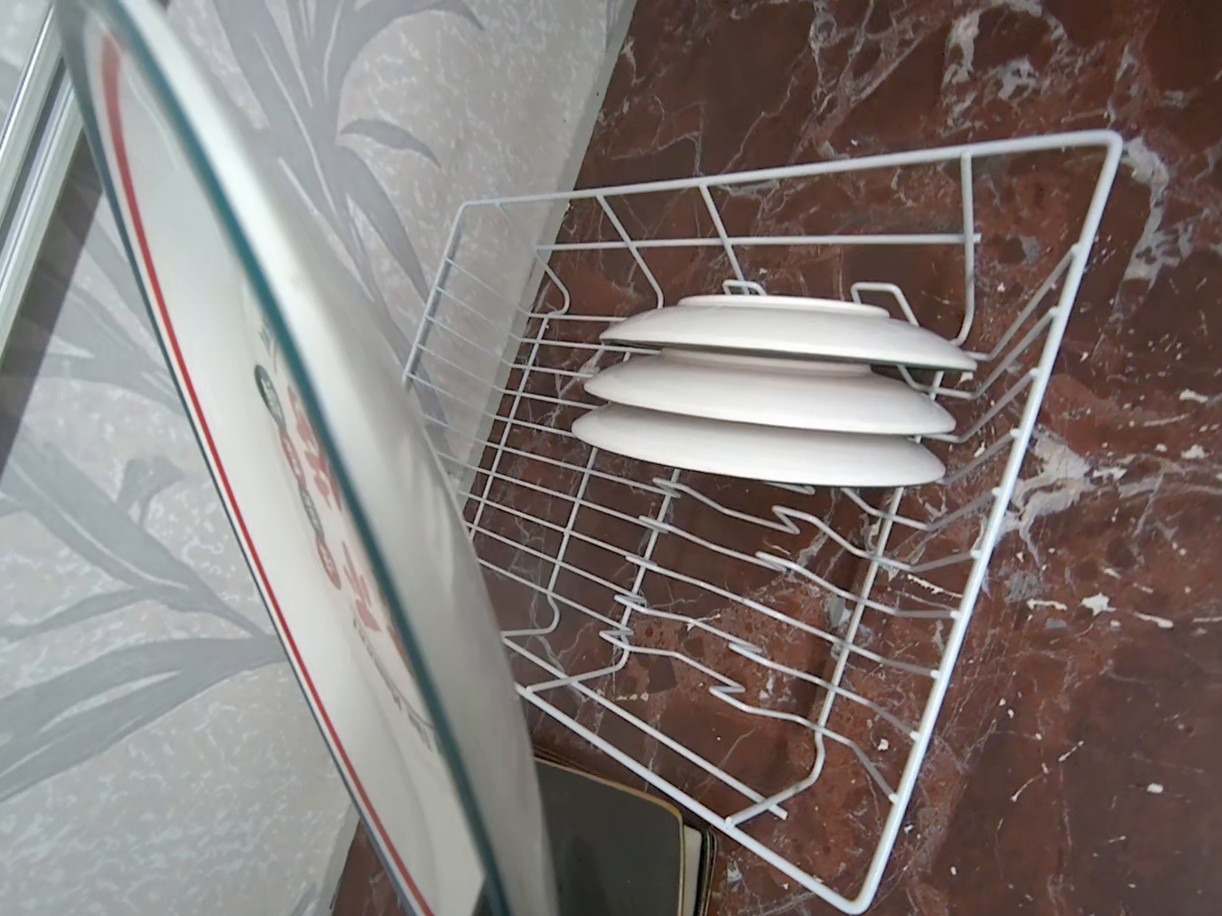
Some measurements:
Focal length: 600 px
Prompt: Can u tell how long the round white ceramic plate at 760,390 is
No need to be exact.
Response: 16 cm.

Prompt: The round white ceramic plate at 760,390 and the dish rack at 737,627: distance? No need to be exact.
Response: 20 cm.

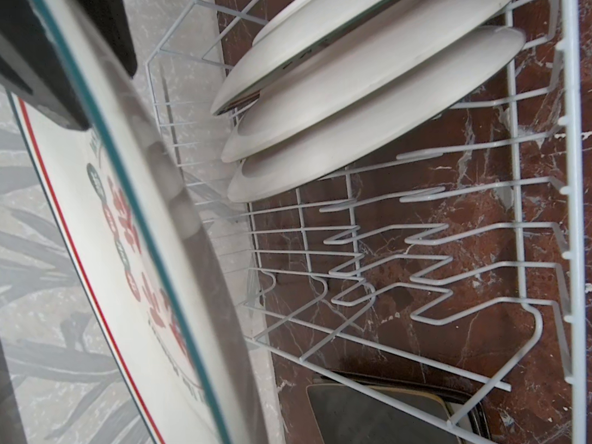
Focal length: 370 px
Prompt: The dish rack at 340,250 and the round white ceramic plate at 405,103: distance? No need to be exact.
Response: 27 cm.

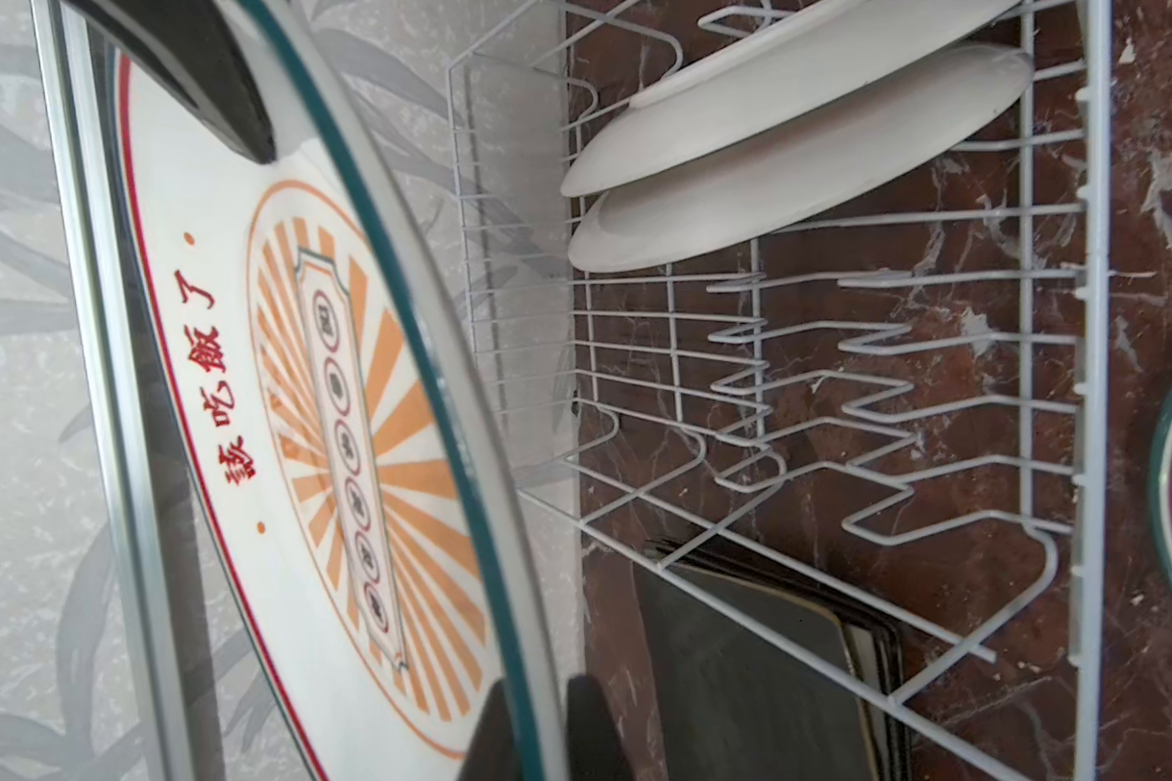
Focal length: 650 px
Prompt: The round white ceramic plate at 805,166 and the dish rack at 793,375: distance? No need to be exact.
Response: 23 cm.

